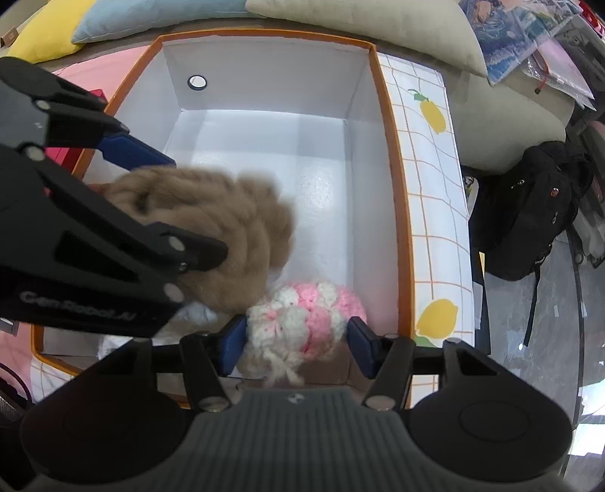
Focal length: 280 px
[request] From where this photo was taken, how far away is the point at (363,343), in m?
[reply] Around 0.104 meters.
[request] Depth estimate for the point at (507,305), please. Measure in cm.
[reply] Around 69.8 centimeters.
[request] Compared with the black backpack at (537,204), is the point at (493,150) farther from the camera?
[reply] Yes.
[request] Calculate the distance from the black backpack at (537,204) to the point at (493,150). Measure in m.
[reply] Around 0.178 meters.
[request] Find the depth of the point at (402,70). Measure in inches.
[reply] Around 14.7 inches.
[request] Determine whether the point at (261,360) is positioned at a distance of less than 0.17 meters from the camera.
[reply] Yes.
